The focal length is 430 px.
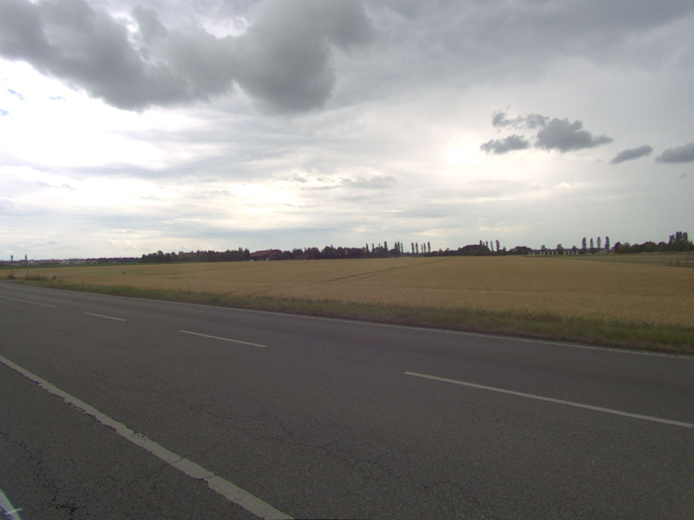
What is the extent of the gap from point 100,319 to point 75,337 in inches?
147

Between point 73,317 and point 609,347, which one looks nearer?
point 609,347

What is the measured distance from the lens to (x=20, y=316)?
1283 centimetres

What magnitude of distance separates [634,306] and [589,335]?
19.8 feet

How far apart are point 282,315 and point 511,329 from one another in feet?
21.4

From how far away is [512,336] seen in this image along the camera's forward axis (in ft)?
29.8

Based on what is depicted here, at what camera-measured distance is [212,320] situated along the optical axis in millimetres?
11732

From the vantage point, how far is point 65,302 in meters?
18.5

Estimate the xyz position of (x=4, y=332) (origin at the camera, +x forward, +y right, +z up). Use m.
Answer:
(9.65, -8.01, -1.64)

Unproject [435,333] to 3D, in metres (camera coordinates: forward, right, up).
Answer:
(9.47, 1.90, -1.54)

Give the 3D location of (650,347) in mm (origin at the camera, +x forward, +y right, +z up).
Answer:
(7805, 5226, -1466)

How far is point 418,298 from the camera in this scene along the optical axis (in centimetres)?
1729

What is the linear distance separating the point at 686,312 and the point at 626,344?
20.5ft

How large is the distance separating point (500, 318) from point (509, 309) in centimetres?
287

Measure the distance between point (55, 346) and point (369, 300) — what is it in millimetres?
11295

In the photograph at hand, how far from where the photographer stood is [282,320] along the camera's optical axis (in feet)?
38.5

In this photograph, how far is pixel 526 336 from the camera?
9.08m

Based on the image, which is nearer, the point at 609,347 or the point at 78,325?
the point at 609,347

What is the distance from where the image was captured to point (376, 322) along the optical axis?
1128cm

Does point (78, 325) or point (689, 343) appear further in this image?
point (78, 325)

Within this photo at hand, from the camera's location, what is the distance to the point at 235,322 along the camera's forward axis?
37.1 feet

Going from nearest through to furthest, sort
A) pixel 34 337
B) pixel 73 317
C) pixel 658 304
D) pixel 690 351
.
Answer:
1. pixel 690 351
2. pixel 34 337
3. pixel 73 317
4. pixel 658 304

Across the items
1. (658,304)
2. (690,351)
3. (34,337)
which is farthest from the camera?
(658,304)
